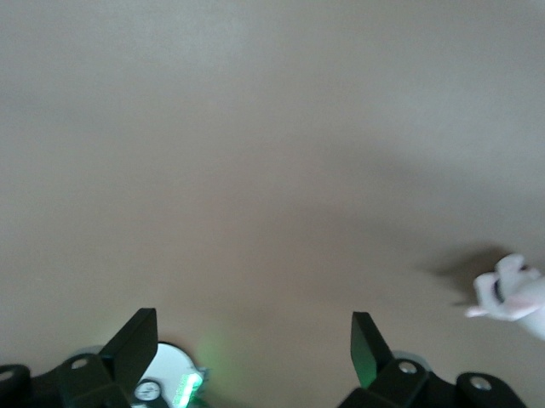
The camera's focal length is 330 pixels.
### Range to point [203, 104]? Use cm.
Estimated at 52.7 cm.

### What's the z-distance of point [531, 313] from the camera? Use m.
I'd say 0.523 m.

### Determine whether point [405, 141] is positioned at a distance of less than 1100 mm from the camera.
Yes.

